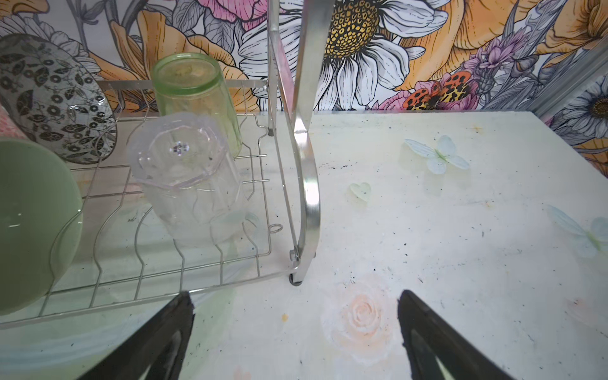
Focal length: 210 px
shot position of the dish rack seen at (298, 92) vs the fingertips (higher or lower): higher
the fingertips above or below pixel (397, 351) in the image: above
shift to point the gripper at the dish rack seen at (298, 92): 0.3 cm to the right and 7.5 cm up
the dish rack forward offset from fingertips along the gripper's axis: 8.5 cm
